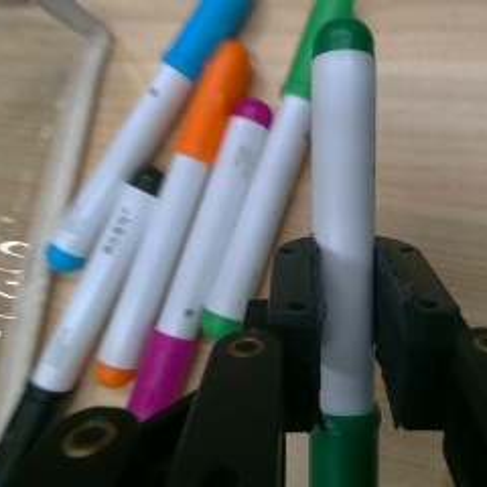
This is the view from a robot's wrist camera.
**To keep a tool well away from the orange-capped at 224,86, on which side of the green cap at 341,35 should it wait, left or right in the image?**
right

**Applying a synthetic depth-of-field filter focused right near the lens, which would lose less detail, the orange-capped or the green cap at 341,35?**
the green cap

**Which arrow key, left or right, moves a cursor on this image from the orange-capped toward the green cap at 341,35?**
right

